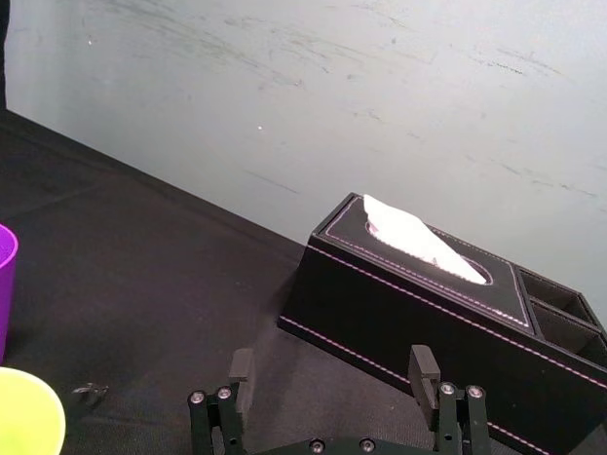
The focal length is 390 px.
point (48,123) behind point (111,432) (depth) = 66.9 centimetres
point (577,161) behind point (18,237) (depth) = 22.9 centimetres
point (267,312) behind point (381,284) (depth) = 6.1 centimetres
